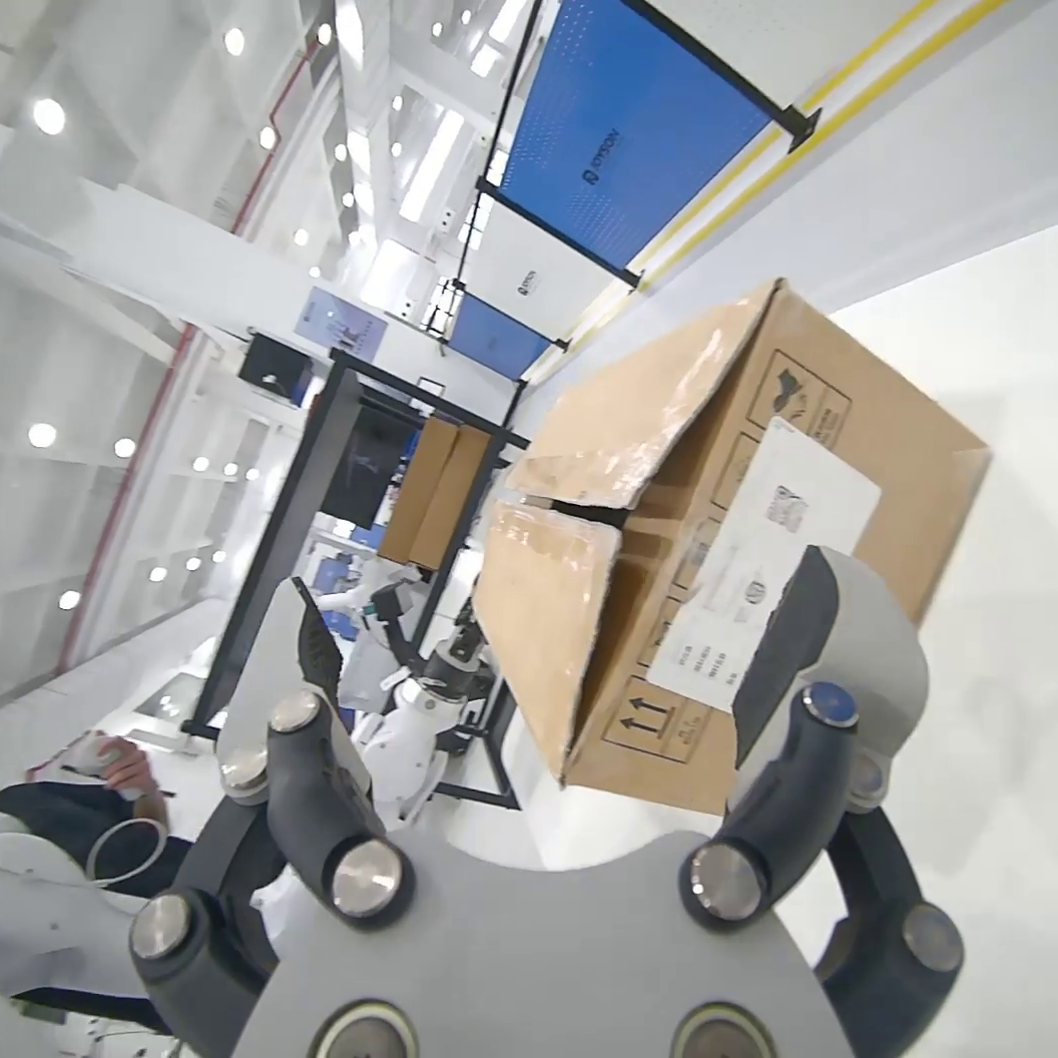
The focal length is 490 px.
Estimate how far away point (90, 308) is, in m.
3.508
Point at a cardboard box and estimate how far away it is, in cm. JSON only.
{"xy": [573, 604], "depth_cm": 24.9}
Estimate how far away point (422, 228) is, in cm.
515.7
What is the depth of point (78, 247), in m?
3.032
